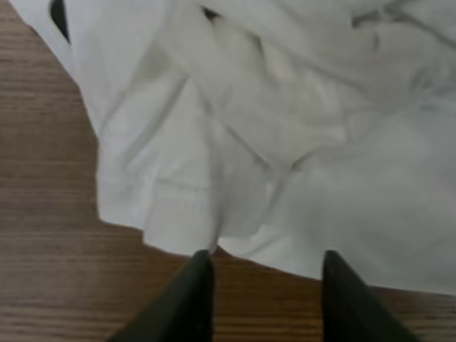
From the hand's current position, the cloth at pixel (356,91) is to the right.
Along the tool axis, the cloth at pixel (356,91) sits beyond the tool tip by 8.4 cm.
